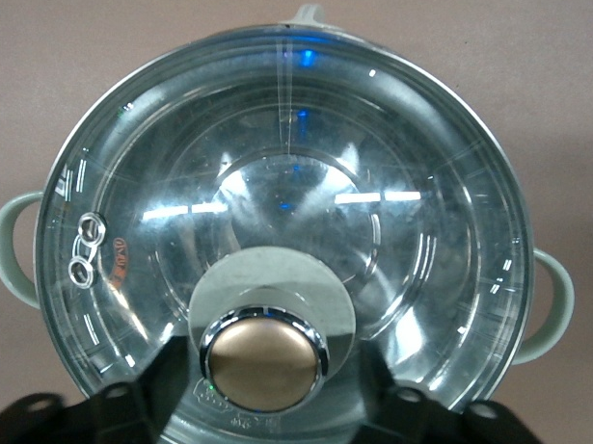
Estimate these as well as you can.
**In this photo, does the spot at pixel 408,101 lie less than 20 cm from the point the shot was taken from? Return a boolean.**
True

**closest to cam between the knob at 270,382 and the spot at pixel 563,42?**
The knob at 270,382

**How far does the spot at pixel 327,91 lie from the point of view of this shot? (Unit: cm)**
About 17.0 cm

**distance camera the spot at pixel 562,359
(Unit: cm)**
About 33.1 cm

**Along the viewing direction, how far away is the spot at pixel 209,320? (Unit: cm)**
About 14.7 cm

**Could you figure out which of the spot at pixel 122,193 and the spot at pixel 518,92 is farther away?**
The spot at pixel 518,92

